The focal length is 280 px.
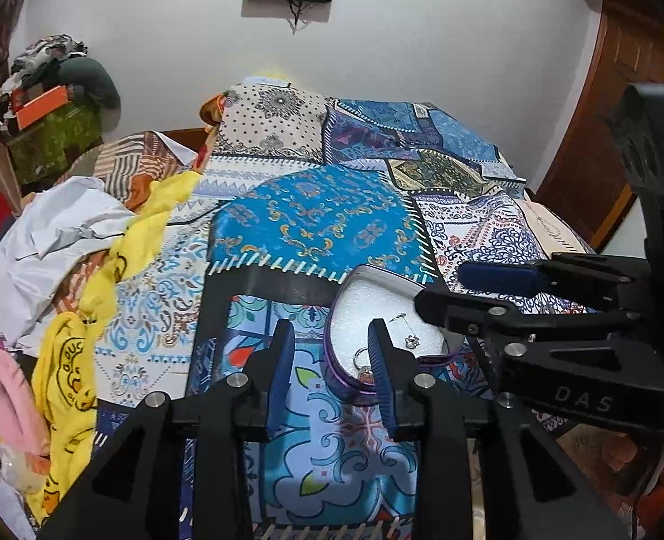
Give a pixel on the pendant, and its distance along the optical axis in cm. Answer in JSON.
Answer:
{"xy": [410, 339], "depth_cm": 18.3}

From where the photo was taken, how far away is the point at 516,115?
137.6cm

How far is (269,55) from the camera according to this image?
1.026 metres

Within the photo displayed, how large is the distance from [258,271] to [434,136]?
0.672 m

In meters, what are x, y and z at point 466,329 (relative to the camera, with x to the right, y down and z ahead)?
(0.057, 0.025, 0.107)

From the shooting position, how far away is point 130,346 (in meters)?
0.192

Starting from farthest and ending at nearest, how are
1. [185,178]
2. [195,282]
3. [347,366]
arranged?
1. [185,178]
2. [195,282]
3. [347,366]

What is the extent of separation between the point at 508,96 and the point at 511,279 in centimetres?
189.9

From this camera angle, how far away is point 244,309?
19.6cm

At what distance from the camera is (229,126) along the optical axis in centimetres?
48.4

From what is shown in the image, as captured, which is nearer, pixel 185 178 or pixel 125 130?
pixel 185 178

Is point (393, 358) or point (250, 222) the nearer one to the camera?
point (393, 358)

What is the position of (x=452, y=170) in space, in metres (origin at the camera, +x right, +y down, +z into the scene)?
(0.236, -0.192, 0.485)

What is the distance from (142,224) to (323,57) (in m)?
1.264

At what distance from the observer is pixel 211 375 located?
0.167 metres

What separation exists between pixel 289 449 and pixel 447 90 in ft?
5.699

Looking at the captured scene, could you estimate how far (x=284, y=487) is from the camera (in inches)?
4.82

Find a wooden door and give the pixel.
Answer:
[603, 115]

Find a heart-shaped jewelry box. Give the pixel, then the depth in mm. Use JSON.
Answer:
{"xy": [362, 294], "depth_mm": 210}

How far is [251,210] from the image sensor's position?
0.838ft

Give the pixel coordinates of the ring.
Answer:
(361, 358)
